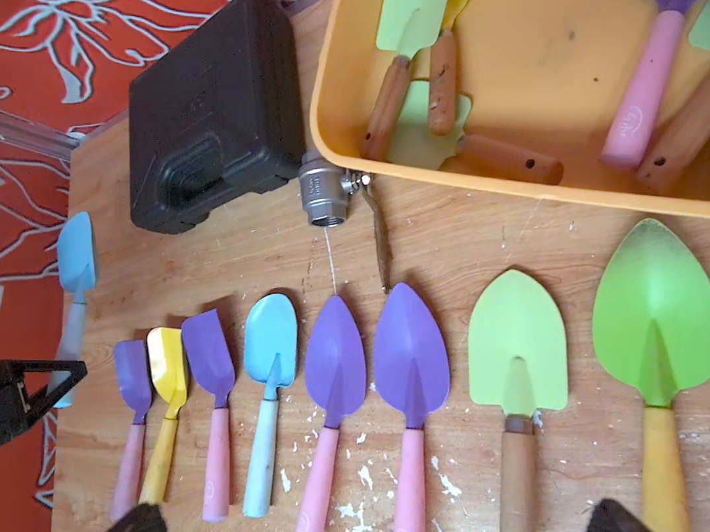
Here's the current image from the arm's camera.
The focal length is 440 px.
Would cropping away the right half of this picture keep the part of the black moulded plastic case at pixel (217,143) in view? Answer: Yes
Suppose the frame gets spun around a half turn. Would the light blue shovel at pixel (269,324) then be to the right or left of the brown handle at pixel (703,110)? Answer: Right
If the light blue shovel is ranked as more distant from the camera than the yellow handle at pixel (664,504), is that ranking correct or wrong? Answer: Correct
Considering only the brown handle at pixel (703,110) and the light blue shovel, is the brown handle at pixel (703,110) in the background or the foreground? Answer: The foreground
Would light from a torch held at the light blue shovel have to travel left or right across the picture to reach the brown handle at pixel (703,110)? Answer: Right
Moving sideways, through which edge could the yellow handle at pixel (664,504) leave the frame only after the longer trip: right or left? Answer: Left
